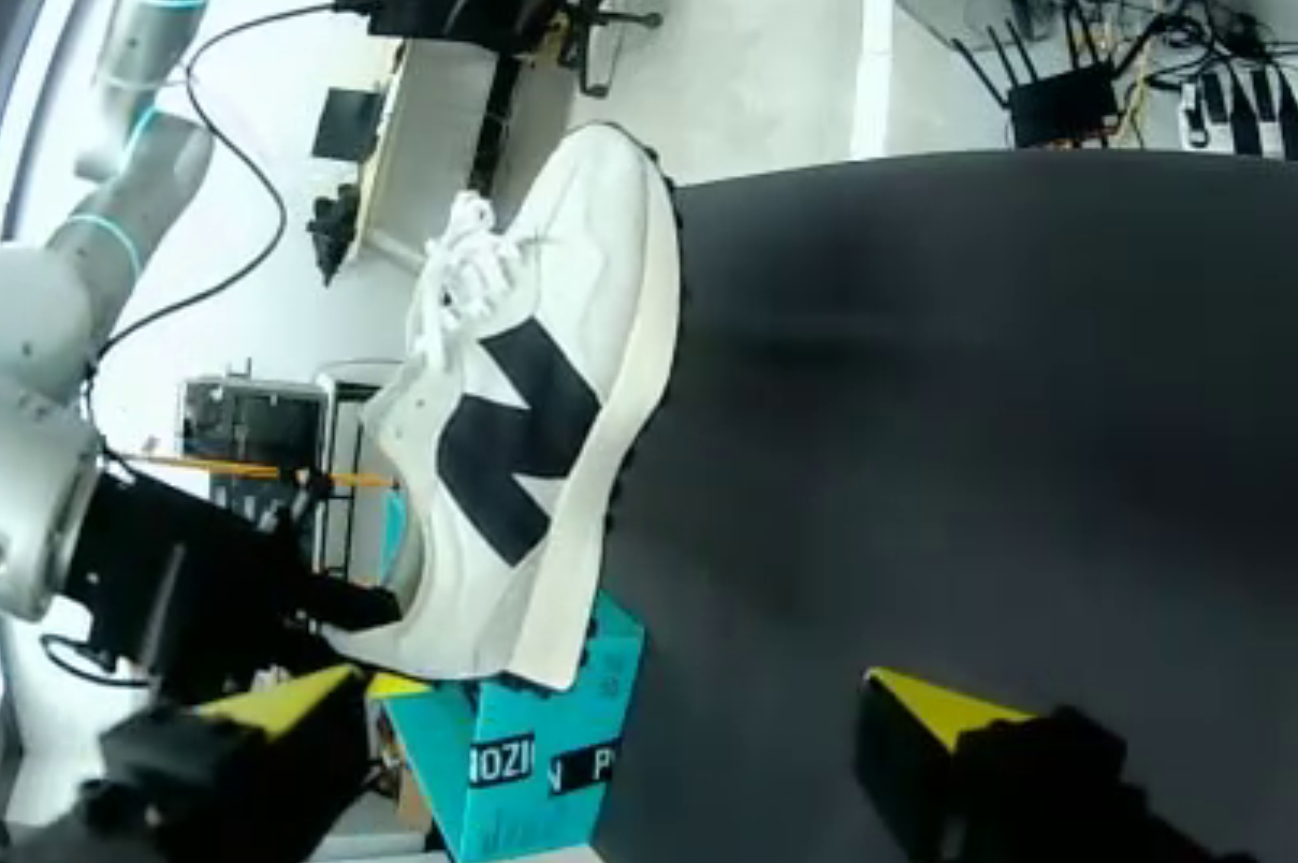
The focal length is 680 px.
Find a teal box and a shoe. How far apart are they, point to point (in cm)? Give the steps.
Teal box: pixel (510, 758), depth ~ 57.4 cm
Shoe: pixel (516, 404), depth ~ 29.0 cm
Gap across the image ~ 30.9 cm
Depth gap = 57.4 - 29.0 = 28.4 cm
Total distance = sqrt(gap across the image**2 + depth gap**2) = sqrt(30.9**2 + 28.4**2) = 42.0 cm
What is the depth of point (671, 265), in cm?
29.6
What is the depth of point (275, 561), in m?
0.274
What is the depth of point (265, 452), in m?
2.670
